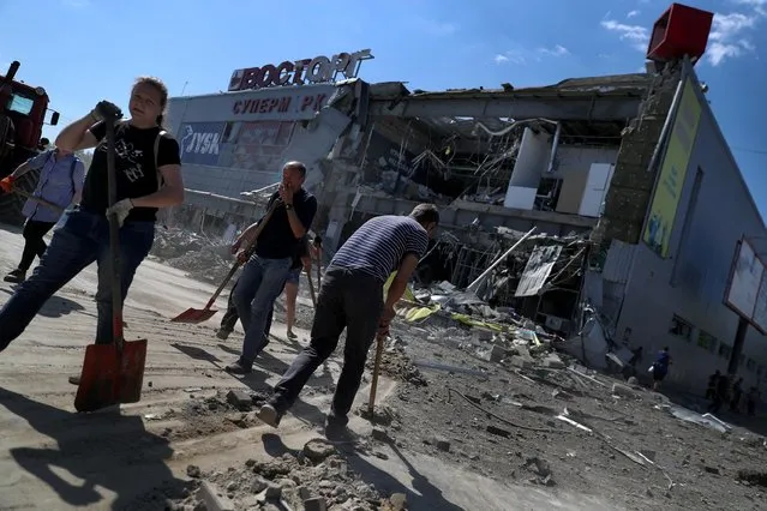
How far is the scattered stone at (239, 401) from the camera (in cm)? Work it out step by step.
Edges: (226, 400), (252, 400)
Real span ≈ 16.9 cm
Span in pixels = 252 - 226 = 26 px
Focal length ≈ 520 px
Distance from the camera = focal length · real span / span in pixels = 520 · 16.9 / 26 = 338.0 cm
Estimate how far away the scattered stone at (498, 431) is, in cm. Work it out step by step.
Edges: (486, 427), (510, 435)
Real span ≈ 24.6 cm
Span in pixels = √((510 - 486)² + (435 - 427)²) = 25 px
Distance from the camera = focal length · real span / span in pixels = 520 · 24.6 / 25 = 511.7 cm
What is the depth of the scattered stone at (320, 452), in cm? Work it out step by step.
Edges: (305, 457), (329, 442)
Real span ≈ 15.6 cm
Span in pixels = √((329 - 305)² + (457 - 442)²) = 28 px
Distance from the camera = focal length · real span / span in pixels = 520 · 15.6 / 28 = 289.7 cm
